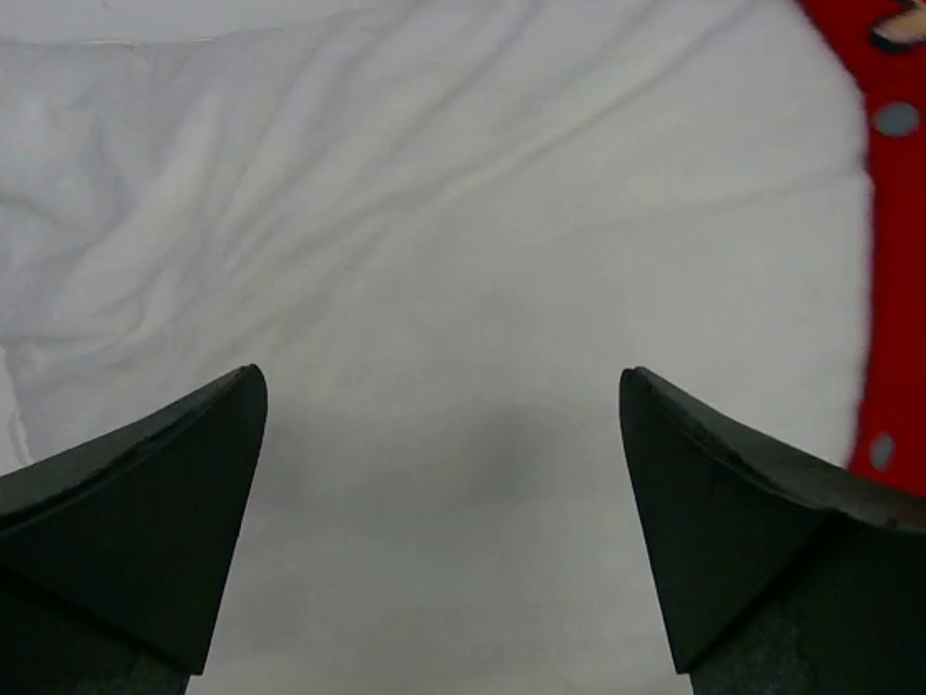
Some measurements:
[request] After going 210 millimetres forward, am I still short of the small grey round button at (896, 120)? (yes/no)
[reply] No
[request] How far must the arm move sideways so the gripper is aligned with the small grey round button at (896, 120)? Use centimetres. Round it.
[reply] Right by 17 centimetres
